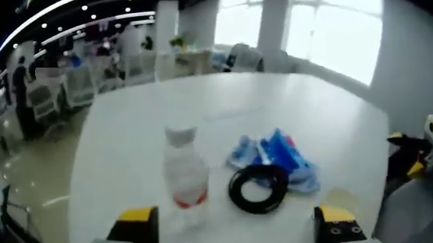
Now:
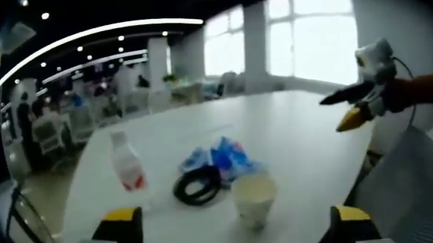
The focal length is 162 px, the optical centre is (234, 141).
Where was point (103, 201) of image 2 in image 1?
out of view
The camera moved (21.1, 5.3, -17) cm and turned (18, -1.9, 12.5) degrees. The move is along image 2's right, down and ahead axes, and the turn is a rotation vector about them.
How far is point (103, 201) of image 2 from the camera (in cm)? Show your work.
Same point in image 1: out of view, so can't triangulate
Depth by eye ≈ 28.5 cm
